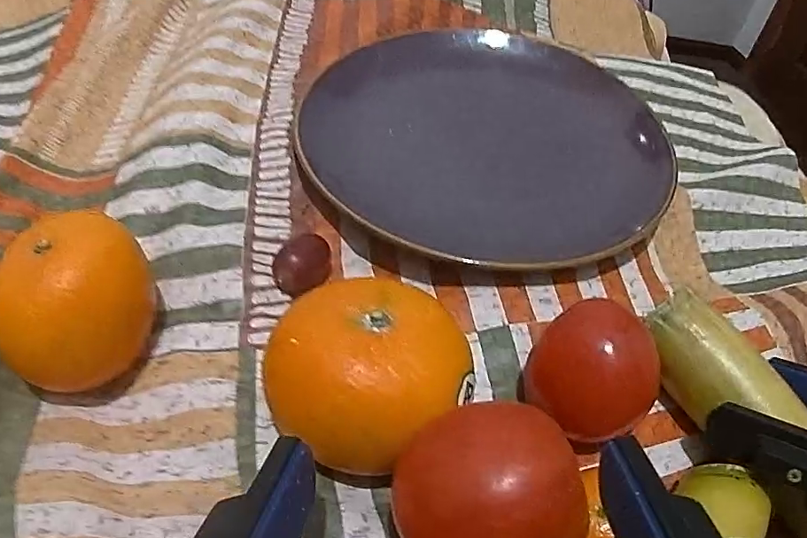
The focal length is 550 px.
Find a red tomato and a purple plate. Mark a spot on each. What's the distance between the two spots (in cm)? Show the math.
Red tomato: at (490, 501), depth ≈ 11.2 cm
Purple plate: at (484, 149), depth ≈ 26.7 cm
Offset across the image ≈ 12.1 cm
Depth offset = 26.7 - 11.2 = 15.5 cm
Total distance = √(offset across the image² + depth offset²) = √(12.1² + 15.5²) = 19.7 cm
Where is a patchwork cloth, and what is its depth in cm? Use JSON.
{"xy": [130, 60], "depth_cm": 27.5}
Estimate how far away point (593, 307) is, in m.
0.174
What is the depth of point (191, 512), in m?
0.143
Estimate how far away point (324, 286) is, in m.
0.161
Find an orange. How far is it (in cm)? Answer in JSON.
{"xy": [71, 289], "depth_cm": 14.3}
